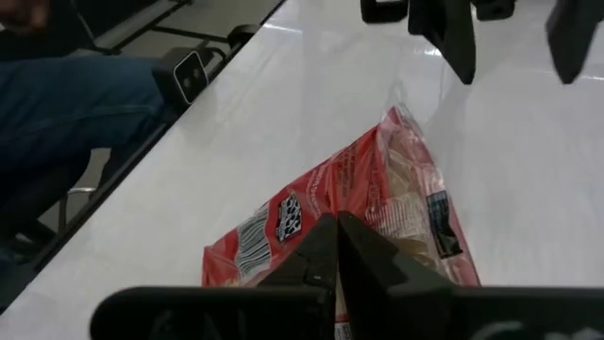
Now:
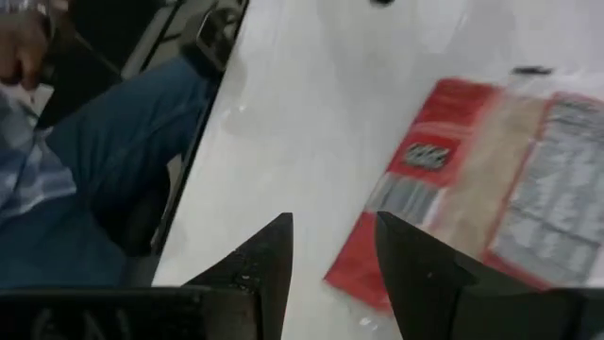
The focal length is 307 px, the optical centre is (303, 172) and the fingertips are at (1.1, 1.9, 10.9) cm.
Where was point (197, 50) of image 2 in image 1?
[170, 79]
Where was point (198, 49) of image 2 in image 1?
[171, 79]
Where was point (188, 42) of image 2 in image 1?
[163, 69]
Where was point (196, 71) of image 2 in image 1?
[162, 95]
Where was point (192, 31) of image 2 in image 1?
[171, 61]
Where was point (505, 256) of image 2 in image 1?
out of view
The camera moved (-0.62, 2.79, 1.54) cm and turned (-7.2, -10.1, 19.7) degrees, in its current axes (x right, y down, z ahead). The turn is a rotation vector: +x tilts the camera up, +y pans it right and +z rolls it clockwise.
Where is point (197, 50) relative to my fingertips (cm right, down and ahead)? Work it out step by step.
Same point in image 1: (170, 79)
Lens distortion: small
Without the rotation = (170, 79) rotated by (7.2, 10.1, -19.7) degrees = (197, 84)
Disparity in y = 84 − 50 = 34 px
Pixels from centre = 84 − 172 = -88 px
Depth = (focal length × move down − pixels from centre × move ahead) ÷ disparity = (307 × 2.79 − (-88) × 1.54) ÷ 34 = (856.53 − (-135.52)) ÷ 34 = 992.05 ÷ 34 = 29.2 cm
Right of the camera = (x − centre x) × depth ÷ focal length = (197 − 303) × 29.2 ÷ 307 = -10.1 cm
Down from the camera = (y − centre y) × depth ÷ focal length = (50 − 172) × 29.2 ÷ 307 = -11.6 cm
Offset = (right, down, depth) − fingertips = (-10.1, -11.6, 29.2) − (1.1, 1.9, 10.9) = (-11.2, -13.5, 18.3) cm
Would the fingertips close on that exact spot? no
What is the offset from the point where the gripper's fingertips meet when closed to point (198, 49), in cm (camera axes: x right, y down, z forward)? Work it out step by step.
Same point in image 1: (171, 79)
Lens distortion: small
Without the rotation = (171, 79) rotated by (7.2, 10.1, -19.7) degrees = (198, 84)
Disparity in y = 84 − 49 = 35 px
Pixels from centre = 84 − 172 = -88 px
Depth = (focal length × move down − pixels from centre × move ahead) ÷ disparity = (307 × 2.79 − (-88) × 1.54) ÷ 35 = (856.53 − (-135.52)) ÷ 35 = 992.05 ÷ 35 = 28.3 cm
Right of the camera = (x − centre x) × depth ÷ focal length = (198 − 303) × 28.3 ÷ 307 = -9.7 cm
Down from the camera = (y − centre y) × depth ÷ focal length = (49 − 172) × 28.3 ÷ 307 = -11.3 cm
Offset = (right, down, depth) − fingertips = (-9.7, -11.3, 28.3) − (1.1, 1.9, 10.9) = (-10.8, -13.2, 17.4) cm
Would the fingertips close on that exact spot? no
